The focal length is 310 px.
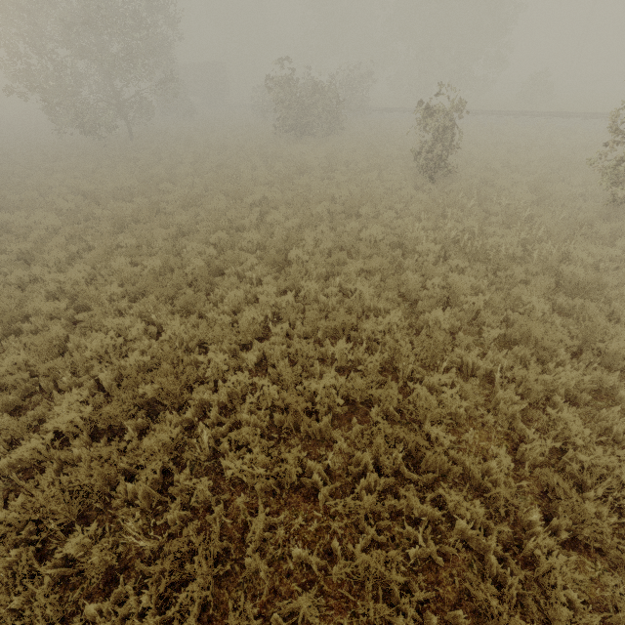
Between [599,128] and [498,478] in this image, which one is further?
[599,128]

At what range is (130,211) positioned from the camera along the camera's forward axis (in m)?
11.9

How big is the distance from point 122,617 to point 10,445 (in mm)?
3532

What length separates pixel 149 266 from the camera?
8.30 meters

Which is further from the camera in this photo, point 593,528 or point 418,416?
point 418,416

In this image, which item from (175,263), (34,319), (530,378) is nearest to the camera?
(530,378)

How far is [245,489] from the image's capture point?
4.20 m

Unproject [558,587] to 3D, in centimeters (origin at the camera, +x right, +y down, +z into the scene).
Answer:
(241, 269, 306)

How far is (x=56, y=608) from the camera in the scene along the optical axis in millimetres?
3195

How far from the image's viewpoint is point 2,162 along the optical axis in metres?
21.0

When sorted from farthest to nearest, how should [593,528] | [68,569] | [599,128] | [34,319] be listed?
[599,128] → [34,319] → [68,569] → [593,528]

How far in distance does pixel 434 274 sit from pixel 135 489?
6.87m

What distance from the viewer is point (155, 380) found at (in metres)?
5.13

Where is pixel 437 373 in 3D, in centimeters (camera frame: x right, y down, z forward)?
(206, 101, 518)

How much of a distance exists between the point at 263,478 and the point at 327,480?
86 cm

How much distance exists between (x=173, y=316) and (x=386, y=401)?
15.0 feet

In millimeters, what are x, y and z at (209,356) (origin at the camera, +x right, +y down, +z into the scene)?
(-1818, 784, 5516)

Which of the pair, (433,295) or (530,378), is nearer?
(530,378)

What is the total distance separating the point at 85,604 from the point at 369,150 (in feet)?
62.6

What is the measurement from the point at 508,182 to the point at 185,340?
12.5 meters

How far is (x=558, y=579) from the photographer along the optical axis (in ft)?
10.1
